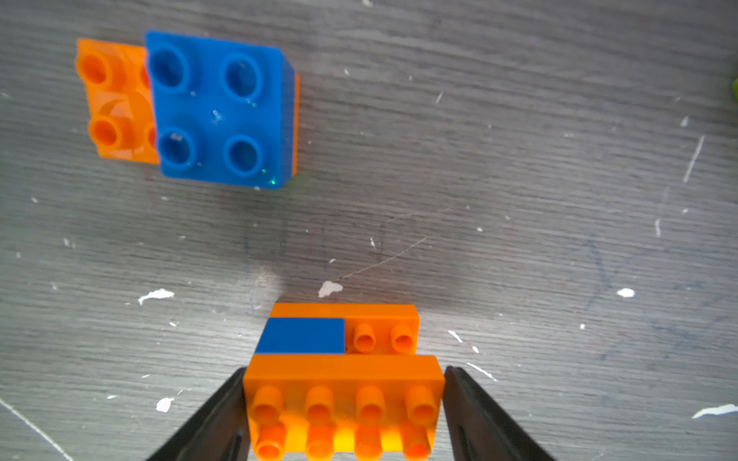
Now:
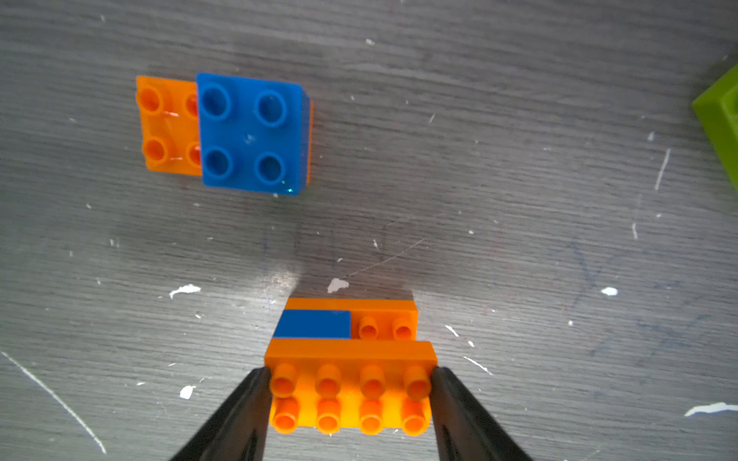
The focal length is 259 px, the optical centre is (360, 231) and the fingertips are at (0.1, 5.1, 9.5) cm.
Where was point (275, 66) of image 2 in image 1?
[252, 31]
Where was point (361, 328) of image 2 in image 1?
[357, 338]
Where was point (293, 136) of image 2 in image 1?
[271, 115]
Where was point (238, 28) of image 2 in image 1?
out of view
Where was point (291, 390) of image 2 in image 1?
[276, 417]
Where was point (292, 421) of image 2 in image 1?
[277, 449]
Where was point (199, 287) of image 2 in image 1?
[172, 292]
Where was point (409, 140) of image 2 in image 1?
[412, 123]
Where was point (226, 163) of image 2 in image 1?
[188, 148]
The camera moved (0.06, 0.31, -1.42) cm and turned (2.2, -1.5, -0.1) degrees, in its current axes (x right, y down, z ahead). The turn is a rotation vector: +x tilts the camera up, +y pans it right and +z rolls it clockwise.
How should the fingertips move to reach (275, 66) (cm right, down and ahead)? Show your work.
Match in image 1: (252, 31)
Lens distortion: small
Without the rotation = (252, 31) rotated by (-2.2, 1.5, 0.1) degrees = (263, 48)
Shift in y = 48 - 66 = -18 px
Pixels from centre = 48 - 231 = -183 px
Depth = (focal length × move down - pixels from centre × move ahead) / shift = (259 × 0.31 - (-183) × (-1.42)) / (-18) = (80.29 - 259.86) / (-18) = -179.57 / (-18) = 10.0 cm
Right of the camera ≈ -3.3 cm
Down from the camera ≈ -6.0 cm
From the fingertips = (right, down, depth) - fingertips = (-3.3, -6.0, 10.0) - (0.1, 5.1, 9.5) = (-3.4, -11.1, 0.5) cm
Would the fingertips close on that exact spot? no
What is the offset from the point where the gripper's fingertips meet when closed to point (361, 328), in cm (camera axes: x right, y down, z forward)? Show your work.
Match in image 1: (357, 338)
Lens distortion: small
Without the rotation = (357, 338) rotated by (-2.2, 1.5, 0.1) degrees = (364, 350)
Shift in y = 350 - 328 = 22 px
Pixels from centre = 350 - 231 = 119 px
Depth = (focal length × move down - pixels from centre × move ahead) / shift = (259 × 0.31 - 119 × (-1.42)) / 22 = (80.29 - (-168.98)) / 22 = 249.27 / 22 = 11.3 cm
Right of the camera ≈ 0.1 cm
Down from the camera ≈ 4.0 cm
From the fingertips = (right, down, depth) - fingertips = (0.1, 4.0, 11.3) - (0.1, 5.1, 9.5) = (0.0, -1.1, 1.8) cm
Would the fingertips close on that exact spot? no
